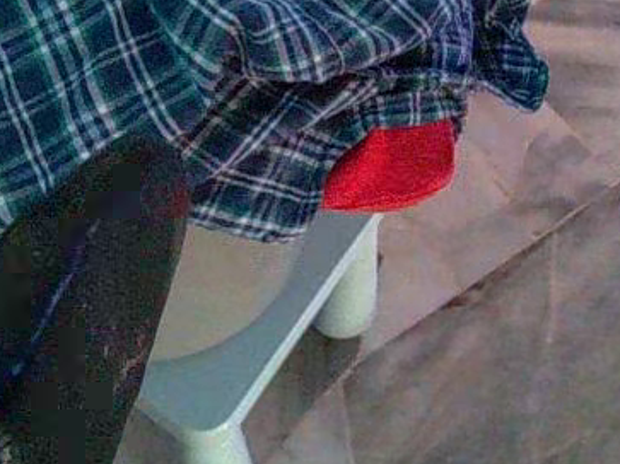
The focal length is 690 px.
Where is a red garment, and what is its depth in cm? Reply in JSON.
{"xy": [398, 166], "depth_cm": 25.0}
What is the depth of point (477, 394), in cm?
81.7
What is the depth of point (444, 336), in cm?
85.5
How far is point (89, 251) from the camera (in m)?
0.07
